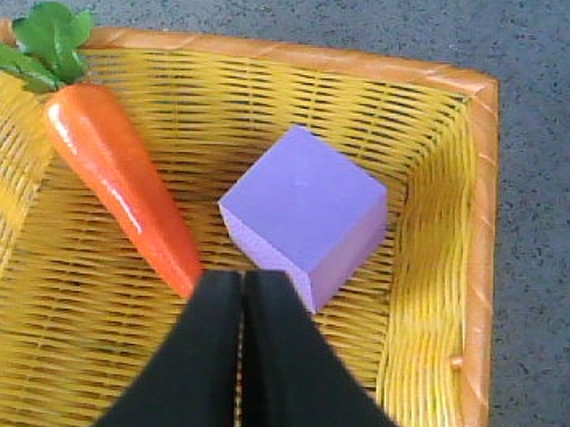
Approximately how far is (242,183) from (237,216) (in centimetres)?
1.8

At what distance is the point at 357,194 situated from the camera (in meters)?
0.38

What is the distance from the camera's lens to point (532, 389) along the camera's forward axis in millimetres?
416

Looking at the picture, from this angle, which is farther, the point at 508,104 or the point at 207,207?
the point at 508,104

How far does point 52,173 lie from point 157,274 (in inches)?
3.68

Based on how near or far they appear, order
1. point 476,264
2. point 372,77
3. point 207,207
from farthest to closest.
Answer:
point 207,207, point 372,77, point 476,264

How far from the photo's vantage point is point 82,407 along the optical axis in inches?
16.18

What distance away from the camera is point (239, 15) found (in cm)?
52.6

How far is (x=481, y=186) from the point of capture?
0.39 metres

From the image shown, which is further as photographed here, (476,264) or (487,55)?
(487,55)

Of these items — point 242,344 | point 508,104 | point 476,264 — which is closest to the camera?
point 242,344

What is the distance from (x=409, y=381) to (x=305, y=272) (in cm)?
7.3

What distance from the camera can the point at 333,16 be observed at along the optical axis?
521mm

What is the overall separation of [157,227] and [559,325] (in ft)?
0.71

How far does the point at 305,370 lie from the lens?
86 mm

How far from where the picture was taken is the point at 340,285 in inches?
16.73

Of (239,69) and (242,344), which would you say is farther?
(239,69)

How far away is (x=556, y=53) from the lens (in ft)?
1.64

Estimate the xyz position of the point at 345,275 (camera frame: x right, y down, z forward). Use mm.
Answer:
(31, 32, 419)

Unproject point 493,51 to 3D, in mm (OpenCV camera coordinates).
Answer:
(133, -103, 503)

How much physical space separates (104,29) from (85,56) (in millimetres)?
20

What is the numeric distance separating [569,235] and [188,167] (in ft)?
0.71

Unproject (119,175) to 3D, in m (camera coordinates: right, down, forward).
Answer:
(-0.088, -0.020, 0.413)
